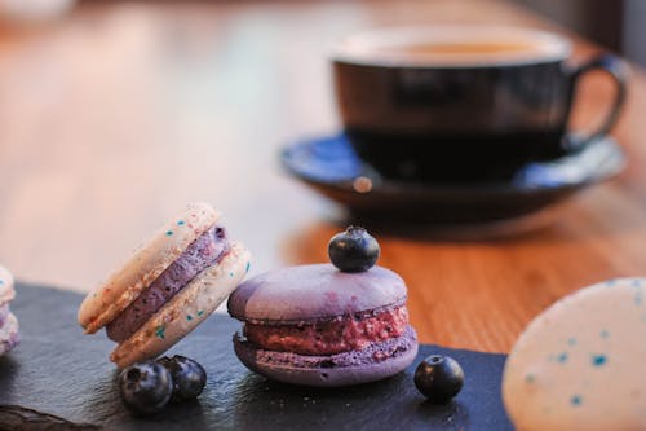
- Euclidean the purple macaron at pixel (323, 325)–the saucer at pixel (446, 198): 17.0 centimeters.
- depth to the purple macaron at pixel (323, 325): 47.3 centimeters.
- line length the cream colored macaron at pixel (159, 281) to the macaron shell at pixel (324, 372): 5.3 centimeters.
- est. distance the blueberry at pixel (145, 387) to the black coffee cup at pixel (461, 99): 24.5 centimeters.
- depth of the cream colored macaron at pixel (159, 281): 48.0 centimeters.
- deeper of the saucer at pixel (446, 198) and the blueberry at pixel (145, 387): The saucer.
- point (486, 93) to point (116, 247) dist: 15.0 centimeters.
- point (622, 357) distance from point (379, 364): 7.8 centimeters.
